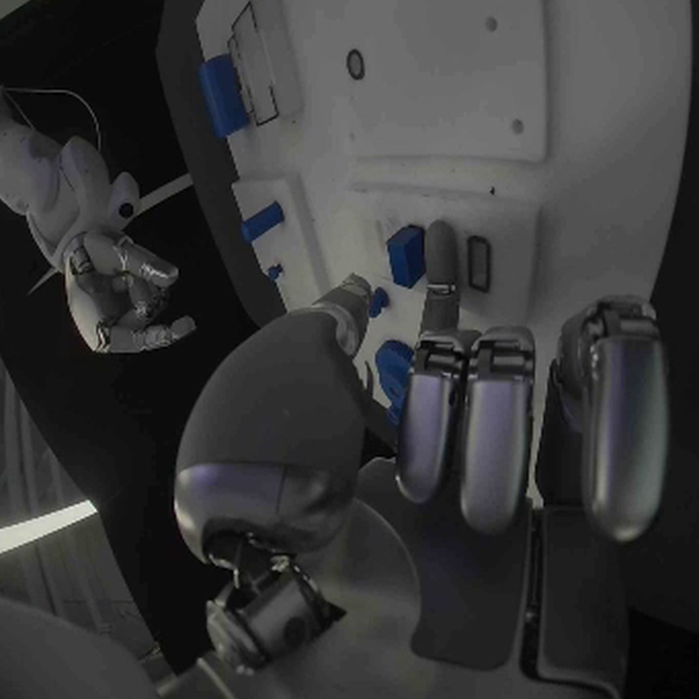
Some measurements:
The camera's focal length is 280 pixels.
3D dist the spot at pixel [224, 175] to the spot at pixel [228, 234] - 0.127 m
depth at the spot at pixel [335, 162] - 0.165 m
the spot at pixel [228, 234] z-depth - 0.477 m
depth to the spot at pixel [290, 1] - 0.115 m
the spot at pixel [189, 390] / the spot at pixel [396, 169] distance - 1.499 m
